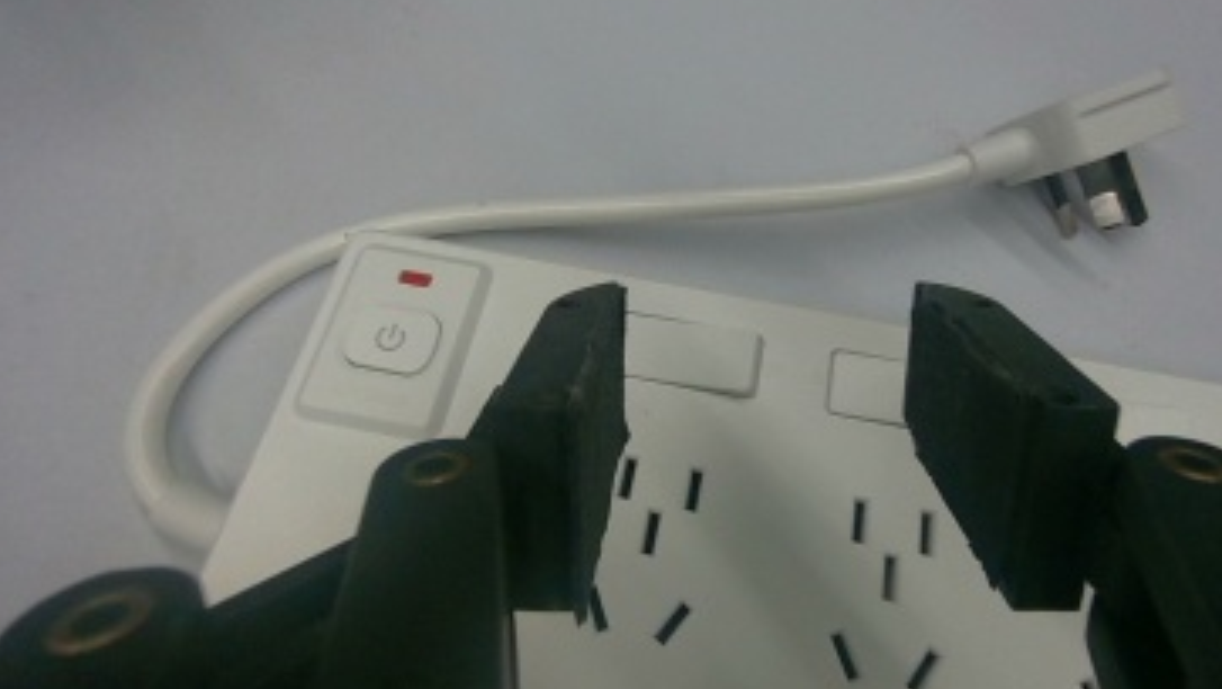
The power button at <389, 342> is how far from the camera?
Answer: The power button at <389, 342> sits about 145 millimetres away.
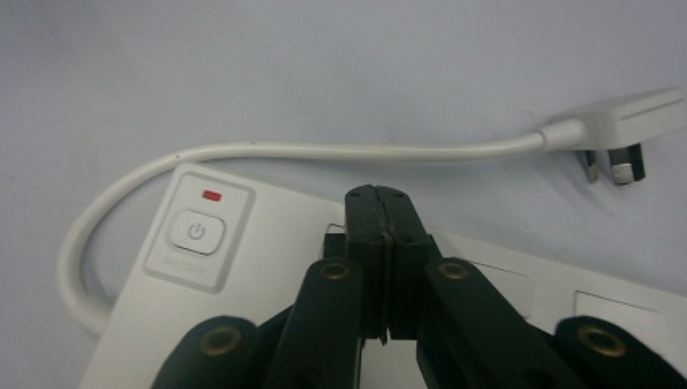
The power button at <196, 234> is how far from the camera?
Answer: The power button at <196, 234> sits about 123 millimetres away.
